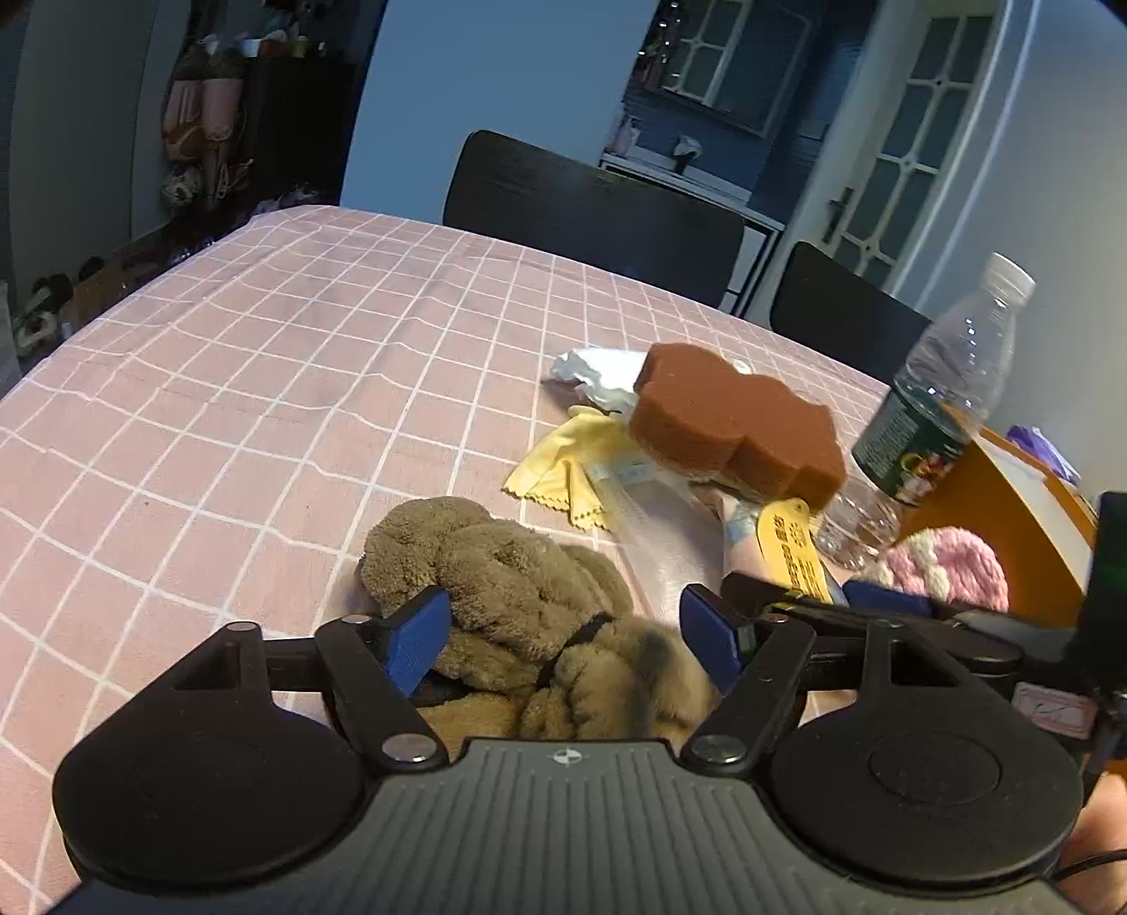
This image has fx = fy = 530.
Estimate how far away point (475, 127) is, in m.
1.542
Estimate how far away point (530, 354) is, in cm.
40.2
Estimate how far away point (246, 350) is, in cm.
29.8
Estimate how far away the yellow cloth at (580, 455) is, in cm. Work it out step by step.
Actual size ≈ 6.1 cm
Edges: (554, 509), (602, 413)
Apparent size = sqrt((602 - 554)^2 + (509 - 413)^2) = 107 px
Depth = focal length * actual size / apparent size = 530 * 6.1 / 107 = 30.2 cm
